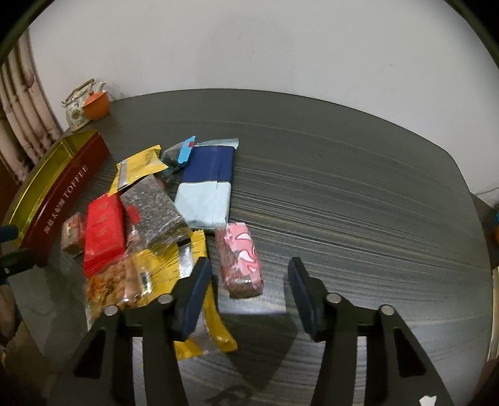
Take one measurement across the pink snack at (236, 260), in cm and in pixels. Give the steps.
True size ≈ 2.6 cm
Opposite edges: (220, 264), (257, 257)
Size in pixels = √((257 - 220)² + (264 - 257)²) = 38 px
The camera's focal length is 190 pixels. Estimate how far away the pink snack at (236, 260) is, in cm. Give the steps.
Distance from the camera = focal length · true size / size in pixels = 190 · 2.6 / 38 = 13.0 cm
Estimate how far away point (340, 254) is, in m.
0.153
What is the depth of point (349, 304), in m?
0.068
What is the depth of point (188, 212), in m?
0.163
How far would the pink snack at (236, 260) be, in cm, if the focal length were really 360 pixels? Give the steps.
Distance from the camera = focal length · true size / size in pixels = 360 · 2.6 / 38 = 24.6 cm
